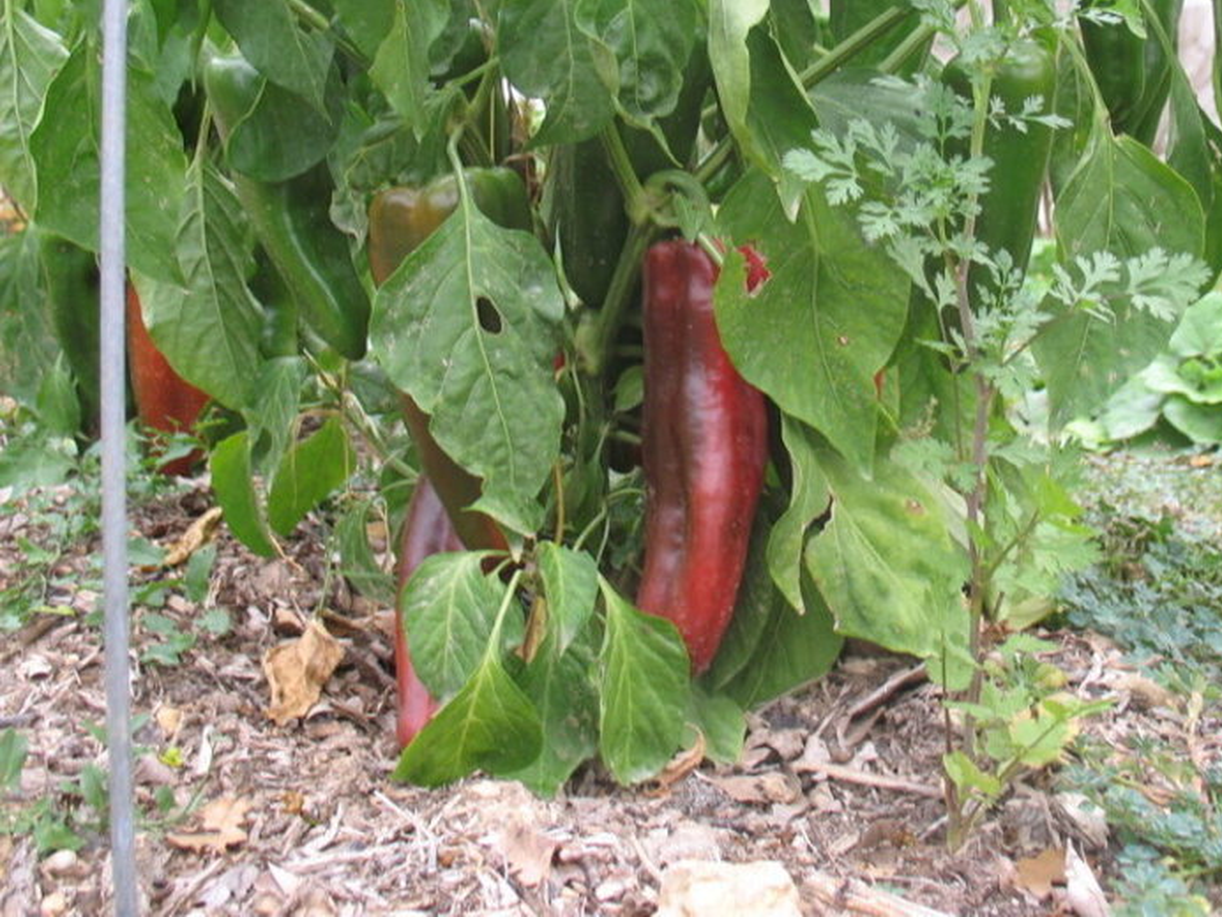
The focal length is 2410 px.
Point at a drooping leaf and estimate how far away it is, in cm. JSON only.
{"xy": [479, 352], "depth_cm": 100.7}
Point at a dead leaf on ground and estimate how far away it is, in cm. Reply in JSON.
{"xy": [301, 672], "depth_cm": 120.0}
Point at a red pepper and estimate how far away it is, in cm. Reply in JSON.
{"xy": [694, 453], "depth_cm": 109.5}
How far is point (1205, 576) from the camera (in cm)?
139.2
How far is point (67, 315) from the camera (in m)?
1.303
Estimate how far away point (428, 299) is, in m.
1.013
